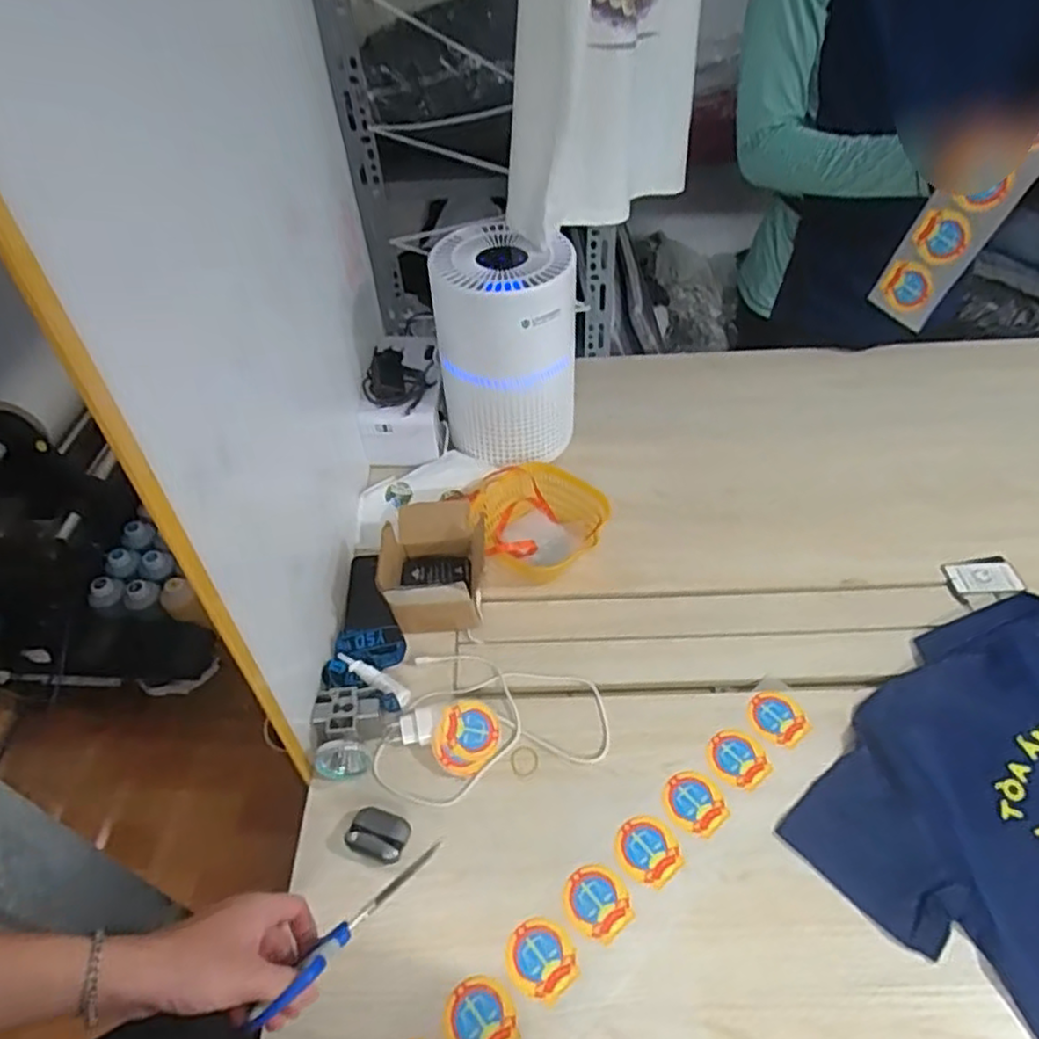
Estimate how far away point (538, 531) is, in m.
0.920
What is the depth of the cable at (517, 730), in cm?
78.4
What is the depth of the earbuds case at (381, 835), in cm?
71.4
